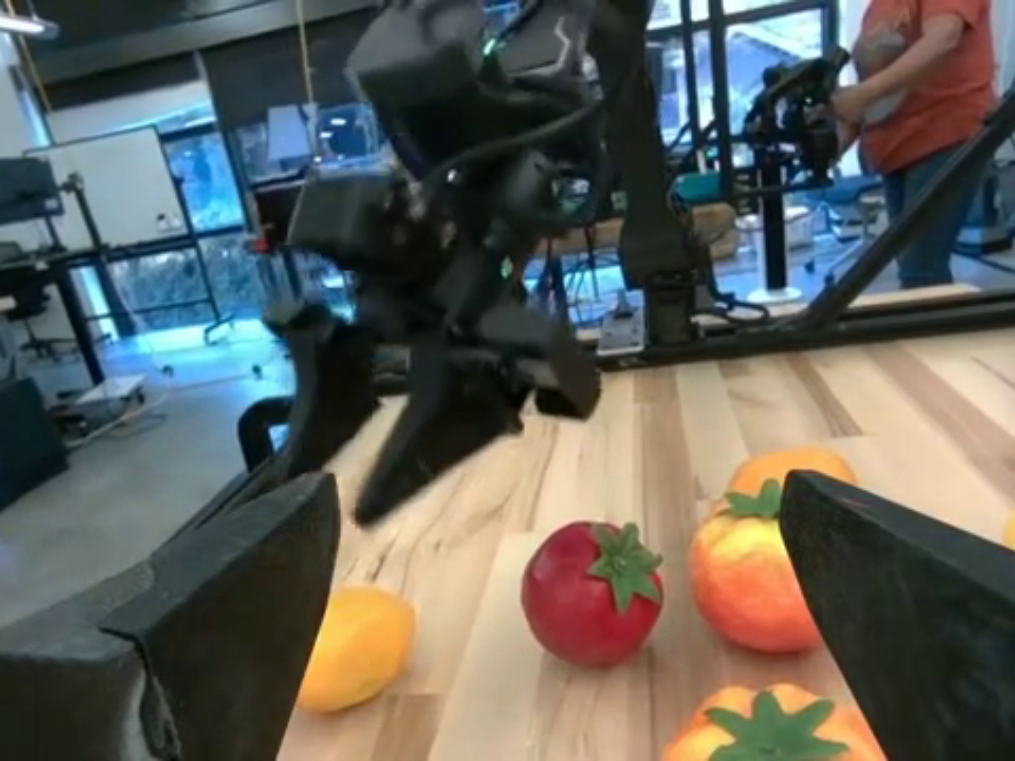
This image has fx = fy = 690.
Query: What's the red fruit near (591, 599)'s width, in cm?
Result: Just about 6.6 cm.
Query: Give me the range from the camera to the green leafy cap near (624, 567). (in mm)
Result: Somewhere near 321 mm.
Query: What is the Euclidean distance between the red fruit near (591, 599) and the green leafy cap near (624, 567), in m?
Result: roughly 0.023 m
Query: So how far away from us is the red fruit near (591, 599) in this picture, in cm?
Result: I'd say 31.2 cm.
